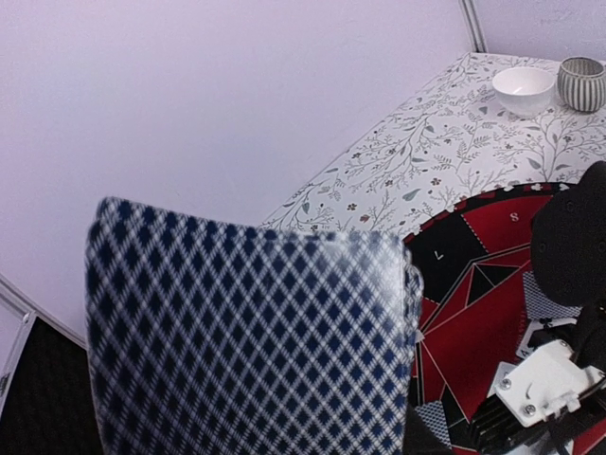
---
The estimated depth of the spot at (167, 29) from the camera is 41cm.
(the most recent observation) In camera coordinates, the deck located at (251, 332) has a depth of 5cm.
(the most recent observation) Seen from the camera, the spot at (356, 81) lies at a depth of 61cm.
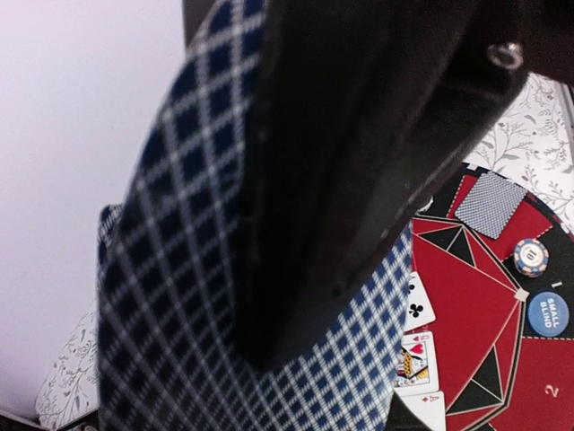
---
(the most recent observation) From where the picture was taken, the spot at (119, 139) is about 51cm away.
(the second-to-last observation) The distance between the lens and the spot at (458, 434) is 23cm.
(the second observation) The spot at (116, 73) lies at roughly 48cm from the camera.
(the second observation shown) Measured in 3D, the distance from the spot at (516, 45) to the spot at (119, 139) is 60cm.
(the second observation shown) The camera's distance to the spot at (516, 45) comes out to 3cm.
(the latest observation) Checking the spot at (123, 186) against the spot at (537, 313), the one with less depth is the spot at (537, 313).
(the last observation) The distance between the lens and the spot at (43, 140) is 40cm.
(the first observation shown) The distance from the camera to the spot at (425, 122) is 59cm.
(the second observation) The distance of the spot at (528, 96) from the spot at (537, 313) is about 40cm.
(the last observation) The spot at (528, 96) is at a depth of 40cm.
